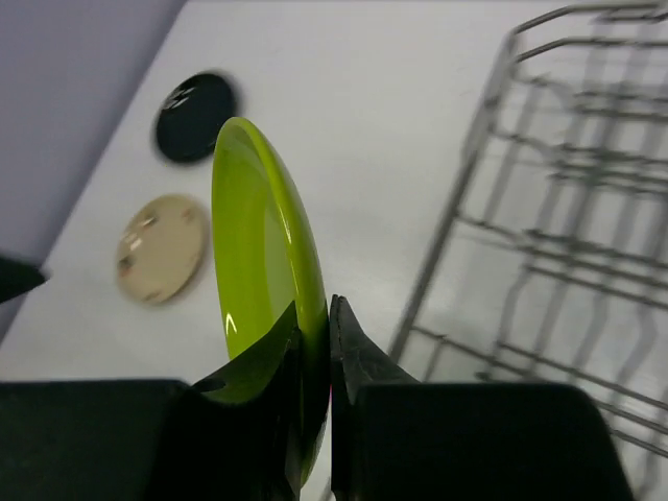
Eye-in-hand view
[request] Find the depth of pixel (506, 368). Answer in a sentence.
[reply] The distance from the camera to pixel (506, 368) is 13.2 in.
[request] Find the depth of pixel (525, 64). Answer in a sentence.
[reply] The distance from the camera to pixel (525, 64) is 16.5 in.
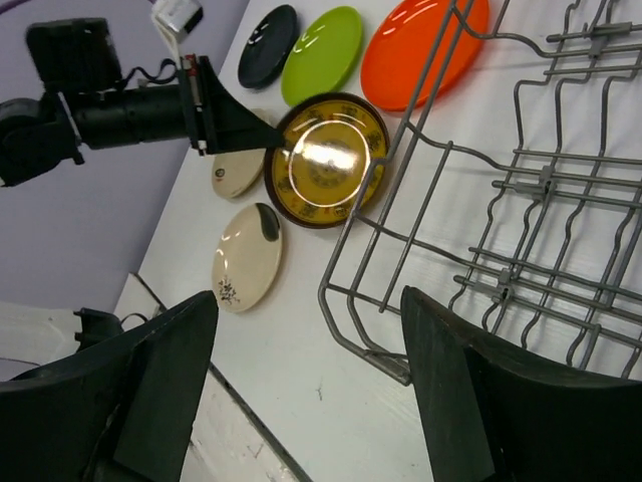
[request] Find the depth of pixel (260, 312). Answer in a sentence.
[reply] The distance from the camera to pixel (260, 312) is 19.7 in.
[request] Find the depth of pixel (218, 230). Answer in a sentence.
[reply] The distance from the camera to pixel (218, 230) is 24.9 in.
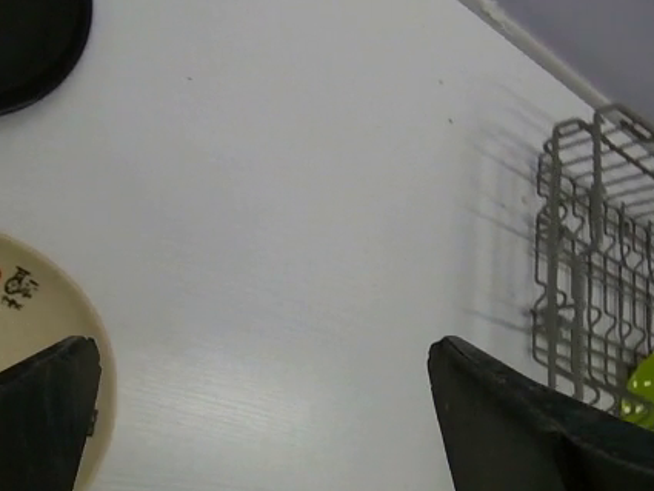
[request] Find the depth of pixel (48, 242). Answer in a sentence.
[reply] The distance from the camera to pixel (48, 242) is 11.4 in.
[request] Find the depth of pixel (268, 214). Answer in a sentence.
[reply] The distance from the camera to pixel (268, 214) is 14.7 in.
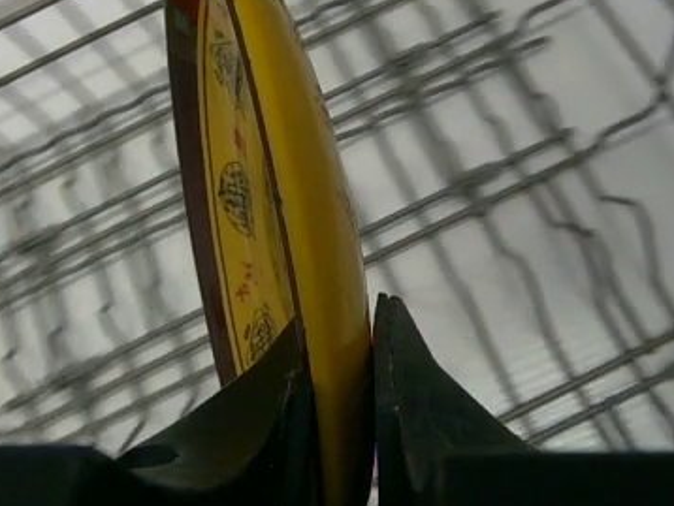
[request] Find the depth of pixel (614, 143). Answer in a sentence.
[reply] The distance from the camera to pixel (614, 143) is 14.9 in.
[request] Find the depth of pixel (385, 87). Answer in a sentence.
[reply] The distance from the camera to pixel (385, 87) is 16.5 in.
